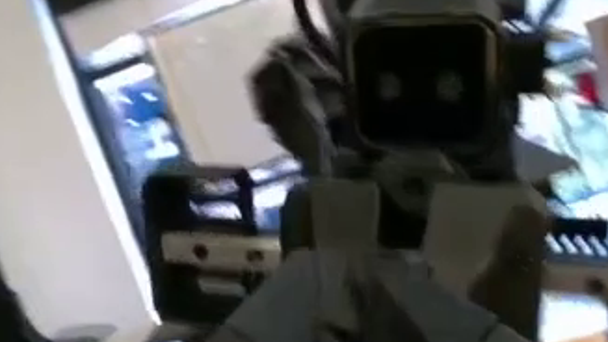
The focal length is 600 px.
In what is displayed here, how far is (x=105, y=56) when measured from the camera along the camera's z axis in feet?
11.576

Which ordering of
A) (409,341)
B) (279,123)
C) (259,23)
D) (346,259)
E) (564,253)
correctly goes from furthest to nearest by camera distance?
(259,23) → (279,123) → (564,253) → (346,259) → (409,341)

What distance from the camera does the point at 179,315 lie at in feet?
0.721

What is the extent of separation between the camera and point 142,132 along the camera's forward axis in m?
3.604

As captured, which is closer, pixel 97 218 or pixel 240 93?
pixel 240 93

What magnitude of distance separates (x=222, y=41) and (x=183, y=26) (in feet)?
0.719

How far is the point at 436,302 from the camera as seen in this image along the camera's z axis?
0.082 m

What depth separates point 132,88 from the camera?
3.557 meters

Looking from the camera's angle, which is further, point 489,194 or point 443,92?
point 443,92

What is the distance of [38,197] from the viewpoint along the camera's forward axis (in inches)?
132.17

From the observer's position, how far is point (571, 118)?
3246 millimetres

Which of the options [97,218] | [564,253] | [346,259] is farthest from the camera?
[97,218]

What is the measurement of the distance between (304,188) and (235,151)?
3.036 metres

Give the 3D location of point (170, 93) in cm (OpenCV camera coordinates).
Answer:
(-70.3, -40.5, 314.8)

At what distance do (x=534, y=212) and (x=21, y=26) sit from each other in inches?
142.63

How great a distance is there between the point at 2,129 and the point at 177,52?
3.585 ft

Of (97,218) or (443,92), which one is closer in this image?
(443,92)

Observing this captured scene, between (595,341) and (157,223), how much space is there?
0.647 m

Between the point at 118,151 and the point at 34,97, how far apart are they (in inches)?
22.35

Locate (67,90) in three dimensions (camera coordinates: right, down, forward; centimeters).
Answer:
(-135.7, -46.5, 342.5)

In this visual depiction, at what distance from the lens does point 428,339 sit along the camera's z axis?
0.072 metres

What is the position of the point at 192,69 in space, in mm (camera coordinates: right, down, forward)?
(-584, -529, 3137)

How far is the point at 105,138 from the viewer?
362.3 centimetres
